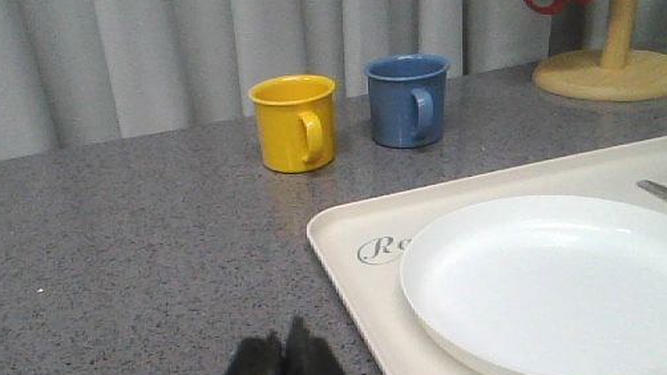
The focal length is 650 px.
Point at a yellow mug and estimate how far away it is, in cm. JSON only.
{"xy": [295, 125], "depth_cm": 56.5}
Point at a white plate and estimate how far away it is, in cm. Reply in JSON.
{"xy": [570, 298], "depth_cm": 38.2}
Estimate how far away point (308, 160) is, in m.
0.579
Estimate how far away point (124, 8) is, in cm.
66.4
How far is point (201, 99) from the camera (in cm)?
73.9
